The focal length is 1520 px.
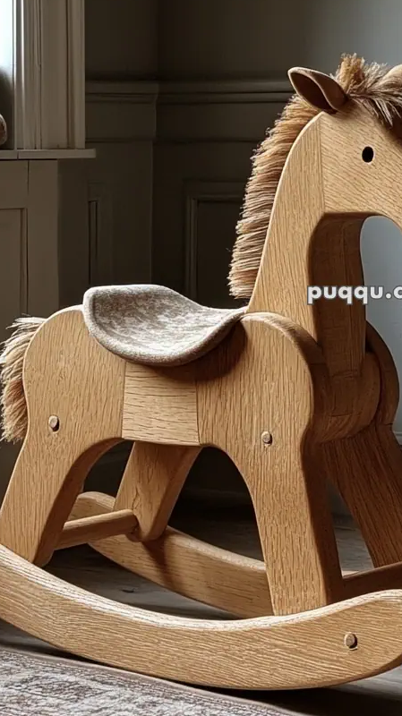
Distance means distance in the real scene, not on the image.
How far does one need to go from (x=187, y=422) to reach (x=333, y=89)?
21.1 inches

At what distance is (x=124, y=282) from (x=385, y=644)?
172 cm

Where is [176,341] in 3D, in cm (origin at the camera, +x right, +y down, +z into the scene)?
(-4, -2, 228)

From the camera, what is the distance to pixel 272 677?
2118 millimetres

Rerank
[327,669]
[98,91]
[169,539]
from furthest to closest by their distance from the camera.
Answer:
[98,91], [169,539], [327,669]

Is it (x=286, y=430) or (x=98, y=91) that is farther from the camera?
(x=98, y=91)

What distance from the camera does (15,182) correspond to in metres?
3.09

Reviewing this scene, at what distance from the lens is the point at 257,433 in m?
2.18

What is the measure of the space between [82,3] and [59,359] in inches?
43.5

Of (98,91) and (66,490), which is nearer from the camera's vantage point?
(66,490)

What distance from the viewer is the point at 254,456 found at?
85.9 inches

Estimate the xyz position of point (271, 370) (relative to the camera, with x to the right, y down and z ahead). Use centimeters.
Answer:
(10, 2, 215)

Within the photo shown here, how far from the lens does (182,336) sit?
2.29 metres

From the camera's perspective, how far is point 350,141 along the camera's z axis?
6.99ft

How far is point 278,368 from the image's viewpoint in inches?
84.4

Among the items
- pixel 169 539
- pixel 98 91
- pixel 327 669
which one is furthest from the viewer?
pixel 98 91

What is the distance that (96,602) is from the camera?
2336mm

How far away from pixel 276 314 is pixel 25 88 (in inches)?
44.9

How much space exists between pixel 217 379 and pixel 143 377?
0.14 meters

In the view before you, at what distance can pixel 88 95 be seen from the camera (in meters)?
3.40

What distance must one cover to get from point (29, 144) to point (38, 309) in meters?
0.34

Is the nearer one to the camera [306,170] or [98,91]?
[306,170]

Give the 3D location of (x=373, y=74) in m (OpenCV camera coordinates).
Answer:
(0.25, -0.40, 2.14)
